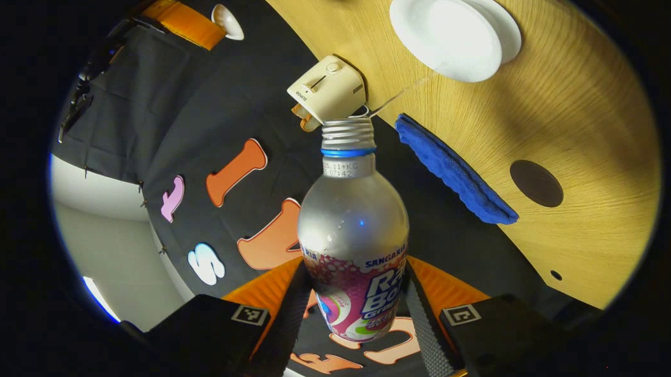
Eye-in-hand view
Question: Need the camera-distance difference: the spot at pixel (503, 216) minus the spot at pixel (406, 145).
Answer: -8.3 inches.

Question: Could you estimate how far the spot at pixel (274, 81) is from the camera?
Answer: 21.3 inches.

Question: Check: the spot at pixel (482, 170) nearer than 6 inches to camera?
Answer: Nope.

